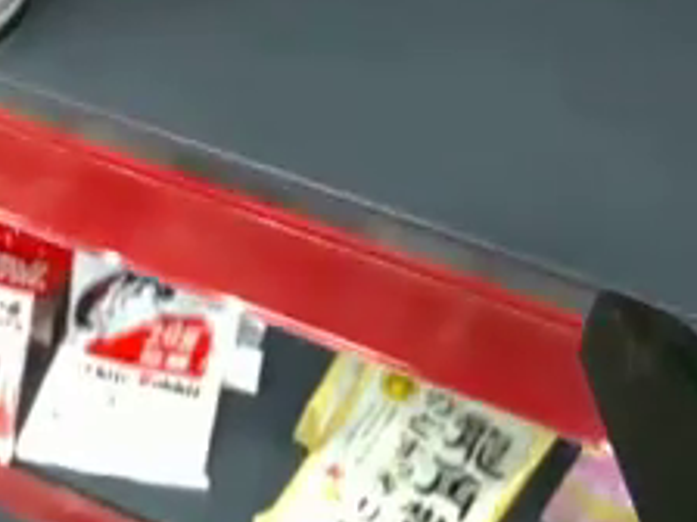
Q: How far away does point (468, 45) sit from the point where this was shot?
A: 36 cm
B: 134 cm
C: 69 cm
A: A
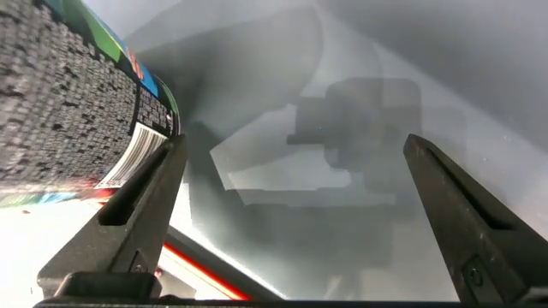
Q: How far away does point (475, 279) sit from the point where this was shot?
A: 5 cm
B: 8 cm
A: B
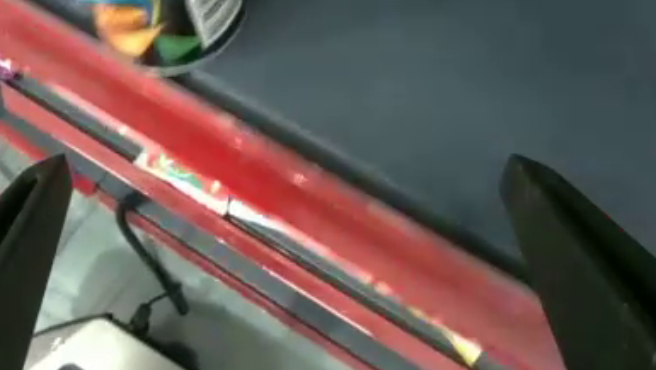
Q: How far away does point (302, 118) sit from the point where this was shot?
A: 13 cm
B: 22 cm
A: B
